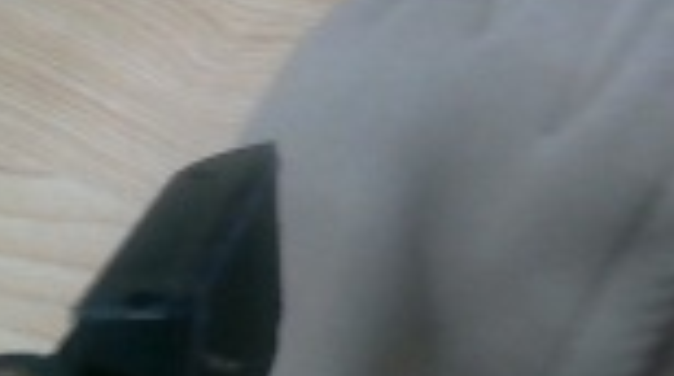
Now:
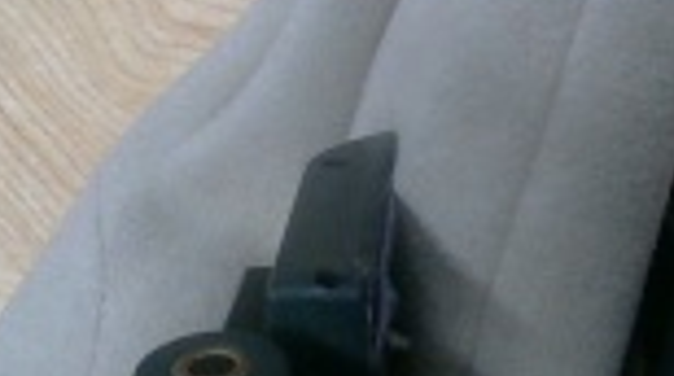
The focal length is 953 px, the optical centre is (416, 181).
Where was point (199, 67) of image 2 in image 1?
[270, 57]
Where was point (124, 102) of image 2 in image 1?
[212, 90]
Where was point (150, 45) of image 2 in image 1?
[222, 53]
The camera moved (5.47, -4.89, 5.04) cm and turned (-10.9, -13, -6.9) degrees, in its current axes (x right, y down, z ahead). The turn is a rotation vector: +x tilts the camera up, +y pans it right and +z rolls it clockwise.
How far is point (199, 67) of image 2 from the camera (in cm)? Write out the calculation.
Same point in image 1: (270, 57)
Lens distortion: small
Corrected for the turn = (270, 57) rotated by (10.9, 13, 6.9) degrees = (514, -137)
Shift in x = 514 − 199 = 315 px
Pixels from centre = 514 − 416 = 98 px
Depth = (focal length × move right − pixels from centre × move ahead) / shift = (953 × 5.47 − 98 × 5.04) / 315 = (5212.91 − 493.92) / 315 = 4718.99 / 315 = 15.0 cm
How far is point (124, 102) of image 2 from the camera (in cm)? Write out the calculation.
Same point in image 1: (212, 90)
Lens distortion: small
Corrected for the turn = (212, 90) rotated by (10.9, 13, 6.9) degrees = (452, -107)
Shift in x = 452 − 124 = 328 px
Pixels from centre = 452 − 416 = 36 px
Depth = (focal length × move right − pixels from centre × move ahead) / shift = (953 × 5.47 − 36 × 5.04) / 328 = (5212.91 − 181.44) / 328 = 5031.47 / 328 = 15.3 cm
